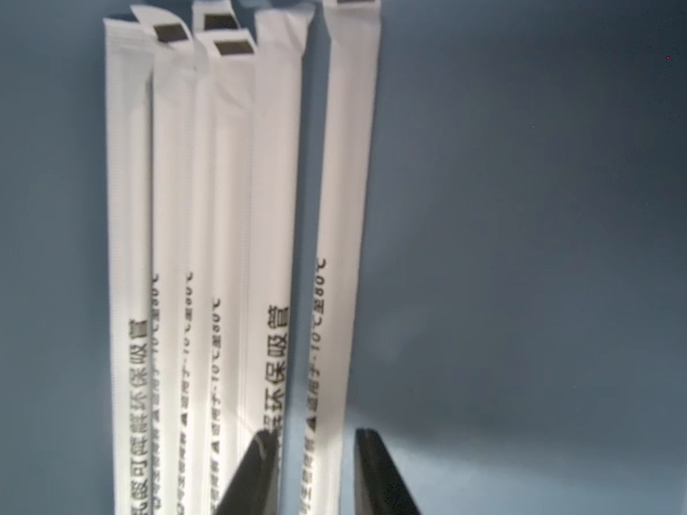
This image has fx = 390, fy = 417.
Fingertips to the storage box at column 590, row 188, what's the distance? 0.090 meters, roughly.
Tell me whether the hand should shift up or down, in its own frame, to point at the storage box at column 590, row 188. The gripper should go up.
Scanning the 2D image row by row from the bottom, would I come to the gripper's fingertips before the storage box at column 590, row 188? Yes.
